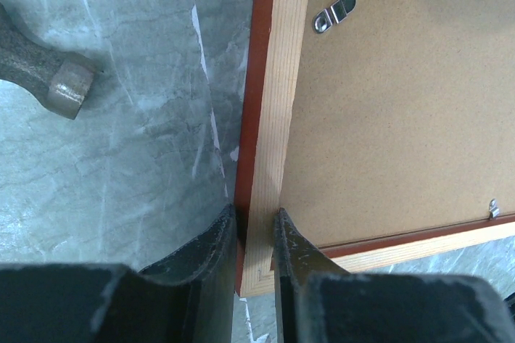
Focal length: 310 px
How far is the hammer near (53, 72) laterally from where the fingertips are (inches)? left by 2.2 in
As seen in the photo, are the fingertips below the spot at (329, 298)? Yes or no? no
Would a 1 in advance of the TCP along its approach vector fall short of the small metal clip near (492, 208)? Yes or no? yes
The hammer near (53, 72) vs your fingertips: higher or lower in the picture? higher
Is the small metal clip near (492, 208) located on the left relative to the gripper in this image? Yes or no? no
